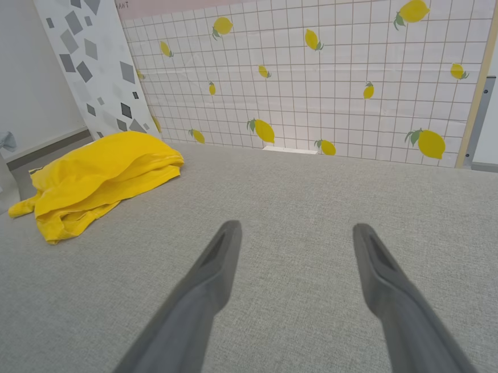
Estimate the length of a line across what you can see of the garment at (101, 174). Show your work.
True size ≈ 19.5 cm
Opposite edges: (34, 215), (160, 140)
Apparent size = √((160 - 34)² + (215 - 140)²) = 147 px
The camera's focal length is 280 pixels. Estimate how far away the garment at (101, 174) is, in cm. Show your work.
Distance from the camera = focal length · true size / apparent size = 280 · 19.5 / 147 = 37.1 cm
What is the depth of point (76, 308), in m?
0.260
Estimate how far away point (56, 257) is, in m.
0.318
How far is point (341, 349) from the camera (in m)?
0.204
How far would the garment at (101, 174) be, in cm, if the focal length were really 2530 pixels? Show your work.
Distance from the camera = focal length · true size / apparent size = 2530 · 19.5 / 147 = 335.6 cm
